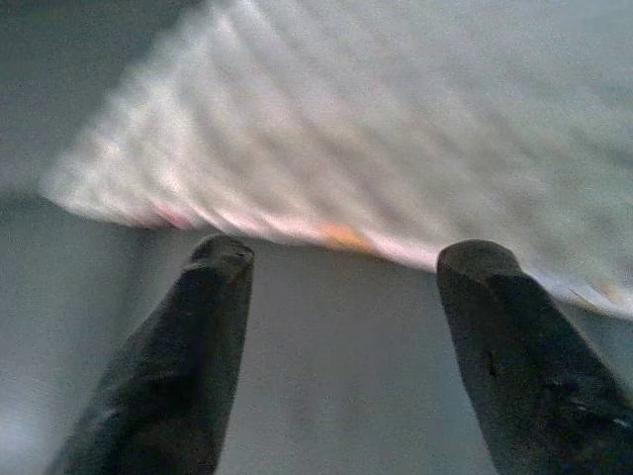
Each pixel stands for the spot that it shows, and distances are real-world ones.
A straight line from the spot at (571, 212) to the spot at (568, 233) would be 0.7 centimeters long.
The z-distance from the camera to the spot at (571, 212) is 13.1 centimeters.
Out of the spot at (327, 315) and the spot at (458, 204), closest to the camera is the spot at (458, 204).
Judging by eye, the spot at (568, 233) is 13.0 centimeters from the camera.
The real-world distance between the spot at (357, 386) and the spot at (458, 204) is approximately 8.9 centimeters.
